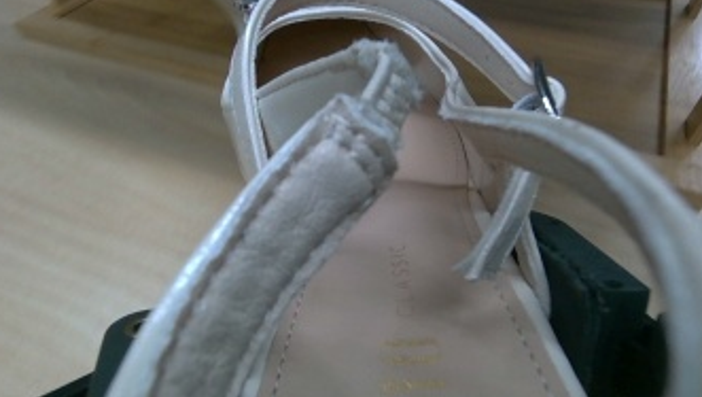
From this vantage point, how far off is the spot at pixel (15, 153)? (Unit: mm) 266mm.
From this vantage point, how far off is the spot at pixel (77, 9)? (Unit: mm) 369mm.
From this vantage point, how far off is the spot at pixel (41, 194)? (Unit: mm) 242mm.
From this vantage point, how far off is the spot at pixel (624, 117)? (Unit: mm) 253mm.
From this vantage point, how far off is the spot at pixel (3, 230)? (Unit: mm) 227mm.
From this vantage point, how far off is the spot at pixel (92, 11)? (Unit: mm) 365mm.
